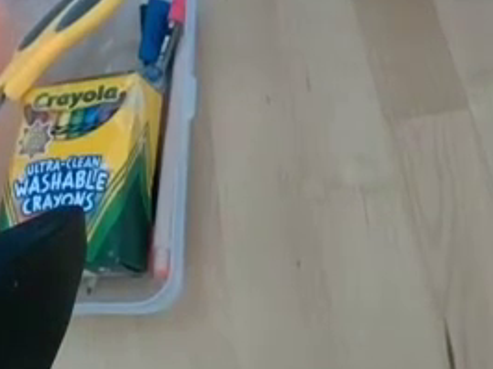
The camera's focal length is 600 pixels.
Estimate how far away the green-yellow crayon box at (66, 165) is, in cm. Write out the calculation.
Real size: about 7.5 cm
Endpoints: (11, 159), (155, 175)
Size in pixels = sqrt((155 - 11)^2 + (175 - 159)^2) = 145 px
Distance from the camera = focal length * real size / size in pixels = 600 * 7.5 / 145 = 31.0 cm
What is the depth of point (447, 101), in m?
0.330
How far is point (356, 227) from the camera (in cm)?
30.5
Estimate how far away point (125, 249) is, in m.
0.281
